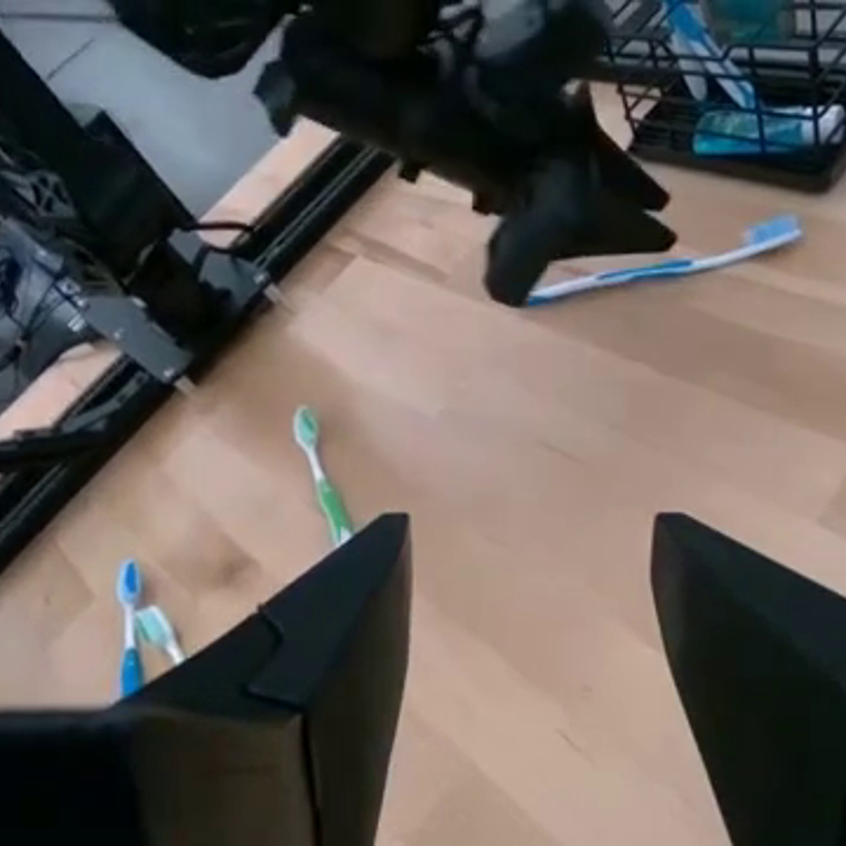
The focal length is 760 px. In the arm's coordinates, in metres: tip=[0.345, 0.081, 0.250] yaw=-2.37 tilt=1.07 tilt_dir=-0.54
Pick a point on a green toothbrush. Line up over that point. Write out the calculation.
Green toothbrush: pixel (309, 431)
Where the gripper would land: (778, 835)
Gap right in the image ≈ -0.252 m
Gap up in the image ≈ 0.265 m
Image right, in the arm's axes = (cos(yaw), sin(yaw)) = (cos(-2.37), sin(-2.37)) = (-0.717, -0.697)
Image up, in the arm's axes = (-sin(yaw), cos(yaw)) = (0.697, -0.717)
Move = gap right * image right + gap up * image up = -0.252 * (-0.717, -0.697) + 0.265 * (0.697, -0.717) = (0.365, -0.014) m
Target = tip + move = (0.345, 0.081) + (0.365, -0.014) = (0.710, 0.067) m
Distance to move = sqrt(0.365^2 + (-0.014)^2) = 0.365 m
Lined up before moving (within 0.02 m)? 0.365 >= 0.02, so no
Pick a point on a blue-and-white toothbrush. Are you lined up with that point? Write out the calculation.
Blue-and-white toothbrush: pixel (767, 236)
Where the gripper would land: (778, 835)
Gap right in the image ≈ 0.069 m
Gap up in the image ≈ 0.330 m
Image right, in the arm's axes = (cos(yaw), sin(yaw)) = (cos(-2.37), sin(-2.37)) = (-0.717, -0.697)
Image up, in the arm's axes = (-sin(yaw), cos(yaw)) = (0.697, -0.717)
Move = gap right * image right + gap up * image up = 0.069 * (-0.717, -0.697) + 0.330 * (0.697, -0.717) = (0.181, -0.285) m
Target = tip + move = (0.345, 0.081) + (0.181, -0.285) = (0.526, -0.204) m
Distance to move = sqrt(0.181^2 + (-0.285)^2) = 0.338 m
Lined up (within 0.02 m)? 0.338 >= 0.02, so no
